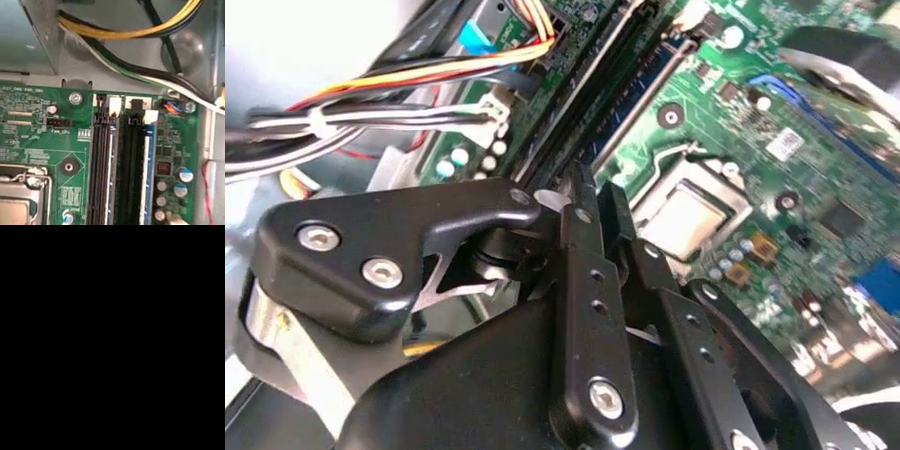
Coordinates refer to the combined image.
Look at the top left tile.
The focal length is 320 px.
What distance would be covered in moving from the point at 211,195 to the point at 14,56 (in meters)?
0.157

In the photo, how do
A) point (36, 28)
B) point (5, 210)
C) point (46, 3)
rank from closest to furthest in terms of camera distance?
point (36, 28)
point (46, 3)
point (5, 210)

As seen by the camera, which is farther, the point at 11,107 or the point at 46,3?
the point at 11,107

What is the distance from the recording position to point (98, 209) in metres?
0.193

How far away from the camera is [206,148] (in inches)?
8.71

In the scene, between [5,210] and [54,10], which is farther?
[5,210]

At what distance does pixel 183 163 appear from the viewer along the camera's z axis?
20.9 centimetres

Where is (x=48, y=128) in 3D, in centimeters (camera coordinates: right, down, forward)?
(-4.1, 1.0, 20.2)

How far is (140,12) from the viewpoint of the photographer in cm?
22.2

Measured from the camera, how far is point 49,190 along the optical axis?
19.6 centimetres

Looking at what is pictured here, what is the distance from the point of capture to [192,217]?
0.689 feet

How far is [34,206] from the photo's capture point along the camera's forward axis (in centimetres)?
19.5

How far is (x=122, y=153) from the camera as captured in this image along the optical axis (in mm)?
196

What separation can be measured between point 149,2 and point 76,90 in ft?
0.254

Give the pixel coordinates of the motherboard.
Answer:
(15, 115)

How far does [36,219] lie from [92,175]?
0.045 m

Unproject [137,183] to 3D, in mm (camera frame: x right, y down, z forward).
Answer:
(15, 42, 191)

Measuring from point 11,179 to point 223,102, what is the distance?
0.137 meters
